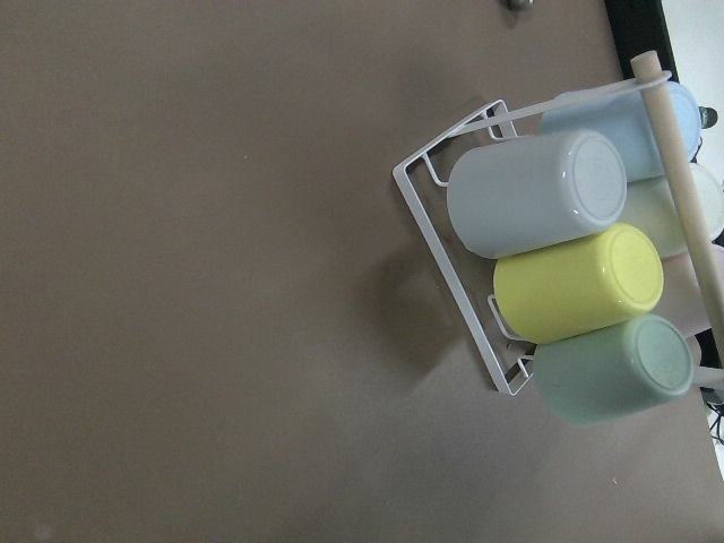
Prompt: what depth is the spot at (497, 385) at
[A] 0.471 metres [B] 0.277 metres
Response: [A]

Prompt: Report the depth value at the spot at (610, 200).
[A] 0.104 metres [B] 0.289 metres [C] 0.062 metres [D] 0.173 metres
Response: [B]

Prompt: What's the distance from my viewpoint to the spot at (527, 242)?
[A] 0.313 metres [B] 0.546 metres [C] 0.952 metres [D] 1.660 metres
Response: [A]

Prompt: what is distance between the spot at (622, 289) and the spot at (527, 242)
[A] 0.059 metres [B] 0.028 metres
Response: [A]

